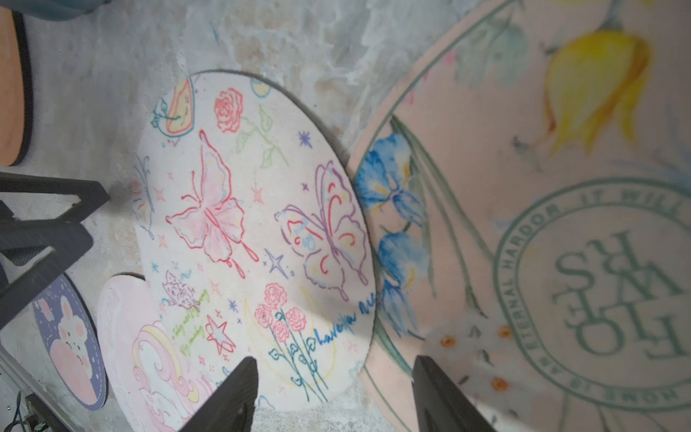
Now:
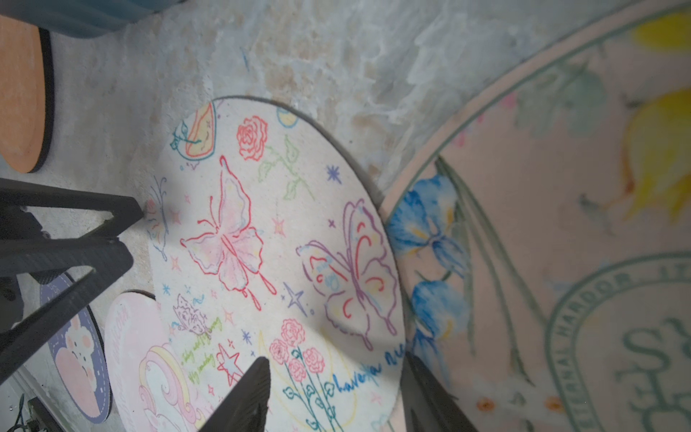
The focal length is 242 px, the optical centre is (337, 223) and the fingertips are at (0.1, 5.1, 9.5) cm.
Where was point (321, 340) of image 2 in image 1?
[302, 299]
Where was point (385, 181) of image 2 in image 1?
[347, 140]
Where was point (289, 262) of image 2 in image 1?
[268, 228]
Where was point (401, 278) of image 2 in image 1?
[369, 231]
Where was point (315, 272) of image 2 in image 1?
[293, 235]
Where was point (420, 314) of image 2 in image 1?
[387, 265]
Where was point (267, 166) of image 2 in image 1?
[244, 137]
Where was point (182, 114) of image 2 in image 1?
[159, 93]
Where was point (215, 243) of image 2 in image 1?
[199, 217]
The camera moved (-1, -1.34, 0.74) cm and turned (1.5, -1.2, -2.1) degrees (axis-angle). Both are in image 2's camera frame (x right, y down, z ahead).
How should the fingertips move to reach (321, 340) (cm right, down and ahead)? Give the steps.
Match in image 1: (302, 299)
Lens distortion: small, but non-square pixels can throw off triangulation
Depth ≈ 11.7 cm
Right of the camera ≈ -0.8 cm
Down from the camera ≈ 5.3 cm
Offset = (right, down, depth) − fingertips = (-0.8, 5.3, 11.7) − (0.1, 5.1, 9.5) = (-0.9, 0.2, 2.2) cm
Between the fingers? no
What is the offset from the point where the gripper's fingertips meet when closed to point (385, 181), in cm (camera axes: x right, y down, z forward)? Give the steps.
Match in image 1: (347, 140)
Lens distortion: small, but non-square pixels can throw off triangulation
Depth ≈ 9.3 cm
Right of the camera = (x − centre x) × depth / focal length = (385 − 337) × 9.3 / 242 = 1.8 cm
Down from the camera = (y − centre y) × depth / focal length = (181 − 223) × 9.3 / 242 = -1.6 cm
Offset = (right, down, depth) − fingertips = (1.8, -1.6, 9.3) − (0.1, 5.1, 9.5) = (1.7, -6.7, -0.2) cm
Between the fingers? no
